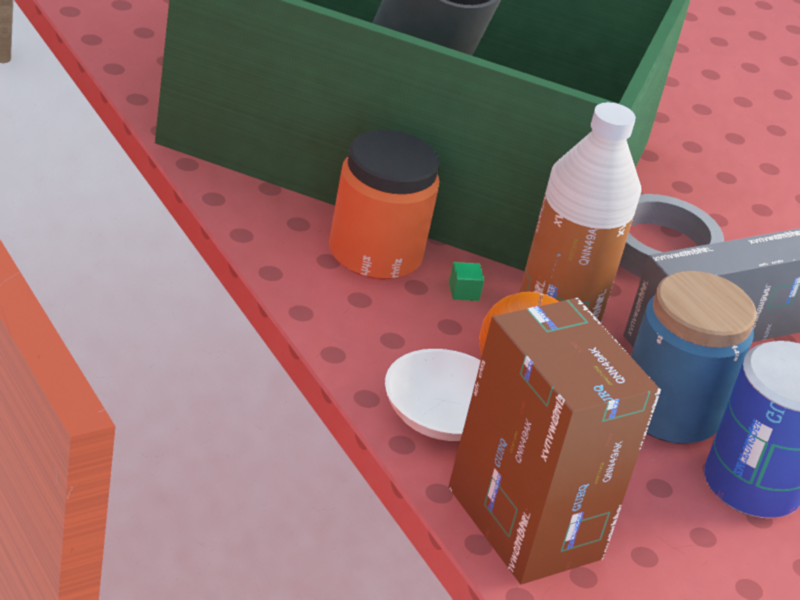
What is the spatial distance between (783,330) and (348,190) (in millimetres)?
373

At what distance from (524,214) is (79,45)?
1.522 ft

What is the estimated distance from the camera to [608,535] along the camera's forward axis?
1.202 meters

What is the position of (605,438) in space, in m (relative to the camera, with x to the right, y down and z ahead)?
(0.129, 0.087, 1.128)

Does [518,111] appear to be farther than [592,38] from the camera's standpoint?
No

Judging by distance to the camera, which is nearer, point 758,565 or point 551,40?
point 758,565

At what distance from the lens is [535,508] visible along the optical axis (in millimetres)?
1151

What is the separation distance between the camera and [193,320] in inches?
95.39

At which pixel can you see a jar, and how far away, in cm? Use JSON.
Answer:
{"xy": [384, 204], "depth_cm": 137.4}

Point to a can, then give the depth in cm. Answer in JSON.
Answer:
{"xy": [760, 435], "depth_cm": 123.3}

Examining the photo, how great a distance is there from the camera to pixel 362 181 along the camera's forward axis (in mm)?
1375

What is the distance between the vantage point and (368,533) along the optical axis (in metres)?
2.161

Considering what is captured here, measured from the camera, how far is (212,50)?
1.452 metres

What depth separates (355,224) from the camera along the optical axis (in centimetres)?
139.4

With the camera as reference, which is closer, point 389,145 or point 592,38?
point 389,145

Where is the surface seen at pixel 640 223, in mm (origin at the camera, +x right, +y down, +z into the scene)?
(208, -66, 1550)

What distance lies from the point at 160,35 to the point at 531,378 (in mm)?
685

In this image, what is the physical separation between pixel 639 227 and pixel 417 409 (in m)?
0.343

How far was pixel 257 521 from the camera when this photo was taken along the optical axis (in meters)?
2.146
